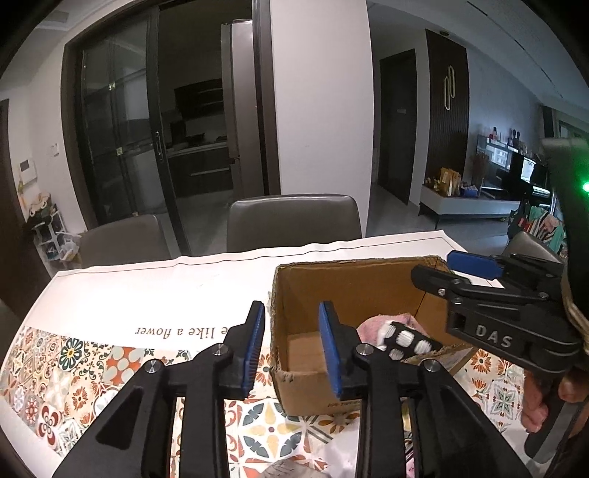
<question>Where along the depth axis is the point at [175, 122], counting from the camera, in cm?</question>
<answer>around 270.0 centimeters</answer>
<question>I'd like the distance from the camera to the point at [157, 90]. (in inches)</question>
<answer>around 36.6 inches</answer>
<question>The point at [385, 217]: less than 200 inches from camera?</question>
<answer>yes</answer>
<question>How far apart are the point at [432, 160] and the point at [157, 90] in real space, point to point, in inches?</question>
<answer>around 103.0 inches</answer>
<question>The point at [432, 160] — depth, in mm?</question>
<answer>around 2024 millimeters</answer>
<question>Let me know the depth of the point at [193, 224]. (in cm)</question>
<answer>around 231.5 centimeters</answer>
